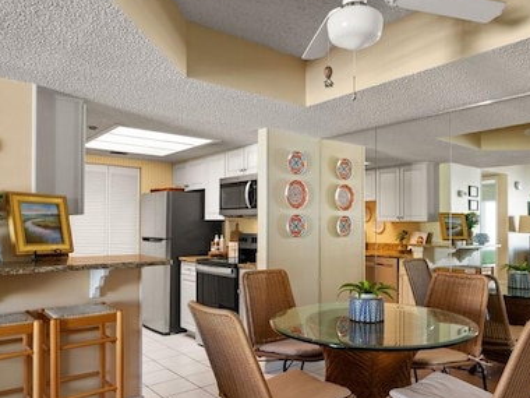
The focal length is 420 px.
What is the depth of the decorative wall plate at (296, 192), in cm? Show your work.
Opposite edges: (296, 179), (296, 209)
Real size ≈ 28.0 cm
Apparent size = 209 - 179 = 30 px
Depth = focal length * real size / apparent size = 420 * 28.0 / 30 = 392.0 cm
